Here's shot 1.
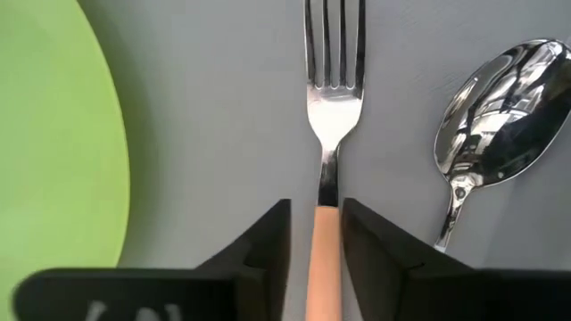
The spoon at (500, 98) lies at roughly 4.2in from the camera.
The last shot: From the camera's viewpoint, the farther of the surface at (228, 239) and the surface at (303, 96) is the surface at (228, 239).
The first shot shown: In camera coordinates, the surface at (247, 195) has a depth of 6.2in.
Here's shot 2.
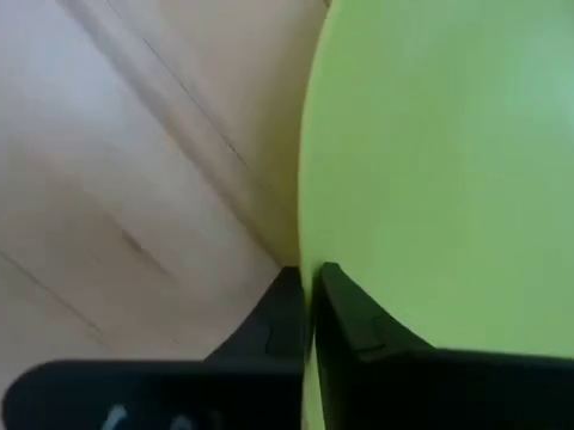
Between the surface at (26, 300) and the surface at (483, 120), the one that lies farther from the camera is the surface at (483, 120).
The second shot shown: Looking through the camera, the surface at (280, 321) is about 2.8in away.
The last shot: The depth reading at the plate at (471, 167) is 6.0in.
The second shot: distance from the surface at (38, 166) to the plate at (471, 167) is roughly 5.7in
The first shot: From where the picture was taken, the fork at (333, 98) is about 5.1in away.
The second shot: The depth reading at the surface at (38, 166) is 3.7in.
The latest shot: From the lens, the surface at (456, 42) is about 5.5in away.
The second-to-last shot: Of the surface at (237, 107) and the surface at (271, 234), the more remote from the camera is the surface at (237, 107).
